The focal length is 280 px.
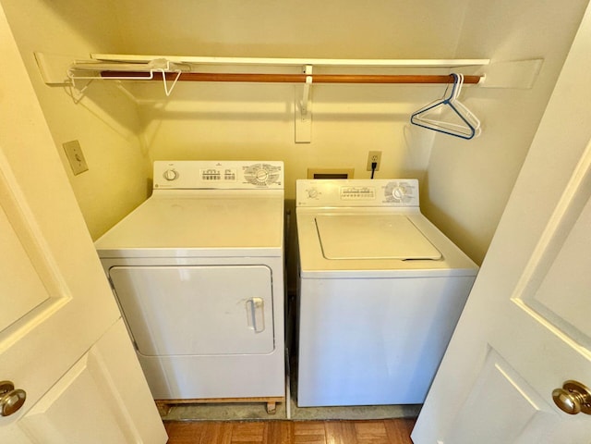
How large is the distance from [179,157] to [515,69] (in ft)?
5.62

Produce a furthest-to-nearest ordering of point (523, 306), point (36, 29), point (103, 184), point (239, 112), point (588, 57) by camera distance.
1. point (239, 112)
2. point (103, 184)
3. point (36, 29)
4. point (523, 306)
5. point (588, 57)

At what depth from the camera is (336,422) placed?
1.50 metres

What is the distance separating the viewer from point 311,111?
163 centimetres

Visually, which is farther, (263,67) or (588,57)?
(263,67)

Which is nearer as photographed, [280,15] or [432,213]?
[280,15]

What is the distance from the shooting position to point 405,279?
1.11 meters

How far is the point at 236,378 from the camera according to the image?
1408mm

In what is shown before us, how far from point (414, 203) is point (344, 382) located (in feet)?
3.42

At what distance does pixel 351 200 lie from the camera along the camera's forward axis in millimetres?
1586

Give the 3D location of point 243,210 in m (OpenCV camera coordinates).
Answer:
(-0.26, -0.06, 1.38)

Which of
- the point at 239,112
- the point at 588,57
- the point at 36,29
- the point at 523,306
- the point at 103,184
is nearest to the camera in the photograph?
the point at 588,57

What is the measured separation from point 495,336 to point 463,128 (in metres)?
1.03

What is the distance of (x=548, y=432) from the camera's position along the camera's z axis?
0.68 m

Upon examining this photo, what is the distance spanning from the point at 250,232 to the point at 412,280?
691 mm

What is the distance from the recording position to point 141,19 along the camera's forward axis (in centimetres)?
140

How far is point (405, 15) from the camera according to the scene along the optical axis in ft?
4.64

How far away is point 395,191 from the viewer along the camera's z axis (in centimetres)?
160

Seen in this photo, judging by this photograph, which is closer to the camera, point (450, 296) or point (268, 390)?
point (450, 296)

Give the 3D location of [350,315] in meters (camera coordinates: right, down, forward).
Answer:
(0.24, 0.40, 1.18)

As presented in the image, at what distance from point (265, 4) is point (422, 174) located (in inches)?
52.7

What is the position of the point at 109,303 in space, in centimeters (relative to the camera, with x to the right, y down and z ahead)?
(-60, 26, 89)

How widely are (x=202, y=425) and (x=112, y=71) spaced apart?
1774mm
